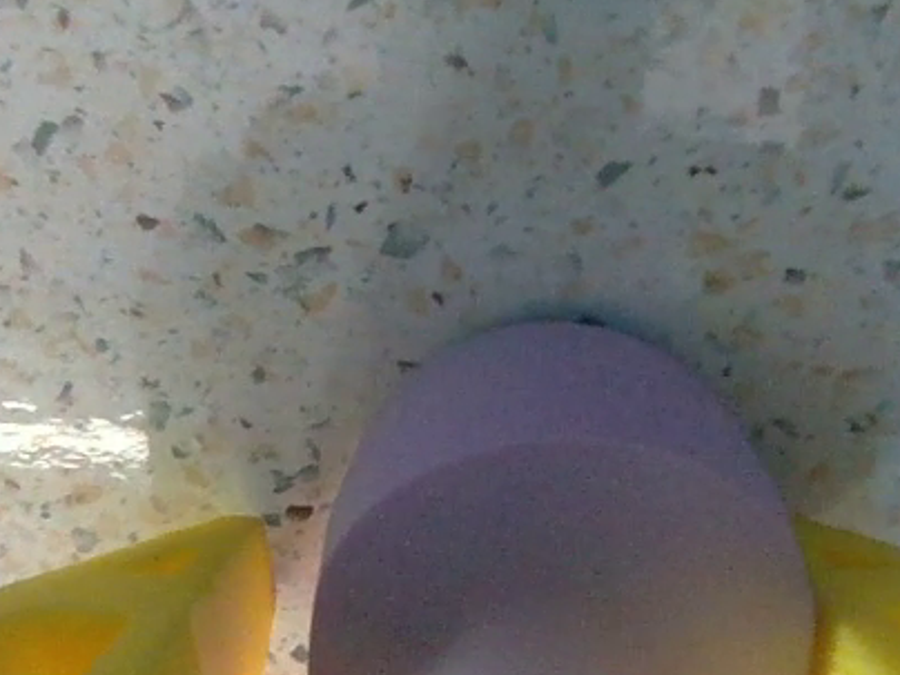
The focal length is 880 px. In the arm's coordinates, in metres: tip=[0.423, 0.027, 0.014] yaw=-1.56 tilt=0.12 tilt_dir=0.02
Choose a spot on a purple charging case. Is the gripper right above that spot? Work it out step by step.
Purple charging case: at (562, 564)
Spot straight below the gripper: (499, 560)
Gap right in the image: about 0.005 m
Gap up in the image: about 0.018 m
Image right, in the arm's axes = (cos(yaw), sin(yaw)) = (cos(-1.56), sin(-1.56)) = (0.011, -1.000)
Image up, in the arm's axes = (-sin(yaw), cos(yaw)) = (1.000, 0.011)
Move = gap right * image right + gap up * image up = 0.005 * (0.011, -1.000) + 0.018 * (1.000, 0.011) = (0.018, -0.005) m
Target = tip + move = (0.423, 0.027) + (0.018, -0.005) = (0.441, 0.022) m
Distance to move = sqrt(0.018^2 + (-0.005)^2) = 0.019 m
Lined up (within 0.02 m)? 0.019 < 0.02, so yes
